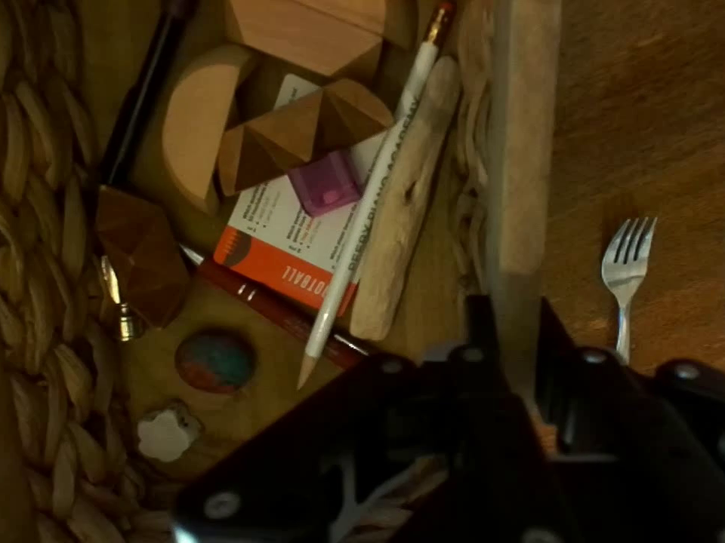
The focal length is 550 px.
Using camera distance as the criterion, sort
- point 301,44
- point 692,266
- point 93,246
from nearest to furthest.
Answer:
1. point 301,44
2. point 93,246
3. point 692,266

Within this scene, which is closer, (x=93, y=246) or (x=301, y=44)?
(x=301, y=44)

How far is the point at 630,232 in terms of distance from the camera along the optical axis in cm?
29.7

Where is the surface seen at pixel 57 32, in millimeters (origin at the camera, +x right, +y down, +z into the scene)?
(-120, -95, 229)

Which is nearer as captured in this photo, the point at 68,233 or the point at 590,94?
the point at 68,233

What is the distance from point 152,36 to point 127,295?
0.357 ft

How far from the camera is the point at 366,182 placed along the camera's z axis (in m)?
0.227

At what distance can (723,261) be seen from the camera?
0.304 metres

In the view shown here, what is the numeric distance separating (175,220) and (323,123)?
0.287 ft

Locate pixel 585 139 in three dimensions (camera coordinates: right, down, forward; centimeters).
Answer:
(11.6, -6.9, 28.2)

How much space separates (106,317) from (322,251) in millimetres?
103

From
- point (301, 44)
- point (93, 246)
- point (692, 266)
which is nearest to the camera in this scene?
point (301, 44)

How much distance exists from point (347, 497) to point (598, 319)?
263 millimetres

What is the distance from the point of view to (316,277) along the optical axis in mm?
244

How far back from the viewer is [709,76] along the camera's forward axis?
0.868 feet

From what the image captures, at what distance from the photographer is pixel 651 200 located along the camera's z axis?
0.292 meters

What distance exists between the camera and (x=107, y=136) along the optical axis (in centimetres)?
24.9

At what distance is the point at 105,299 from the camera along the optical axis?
0.836 feet

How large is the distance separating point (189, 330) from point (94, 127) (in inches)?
3.88

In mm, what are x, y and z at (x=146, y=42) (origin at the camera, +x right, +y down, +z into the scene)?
(-89, -95, 237)

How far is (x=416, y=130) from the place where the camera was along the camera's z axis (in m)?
0.217

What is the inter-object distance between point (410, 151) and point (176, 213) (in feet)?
0.360

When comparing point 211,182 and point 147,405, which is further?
point 147,405
